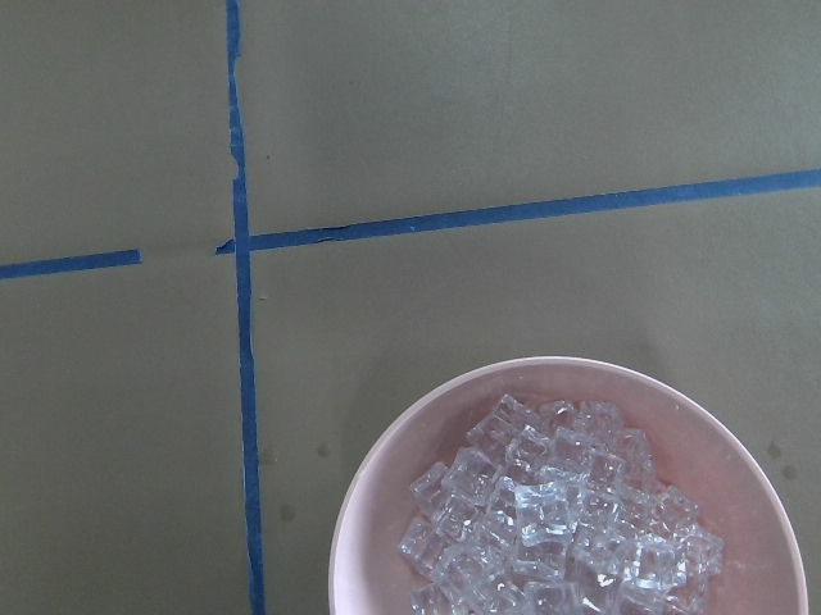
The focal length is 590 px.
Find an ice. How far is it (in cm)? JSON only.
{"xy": [426, 490], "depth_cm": 32.8}
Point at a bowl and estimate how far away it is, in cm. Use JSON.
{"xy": [699, 458], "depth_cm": 28.3}
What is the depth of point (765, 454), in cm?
34.3
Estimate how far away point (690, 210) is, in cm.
36.3
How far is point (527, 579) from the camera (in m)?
0.303
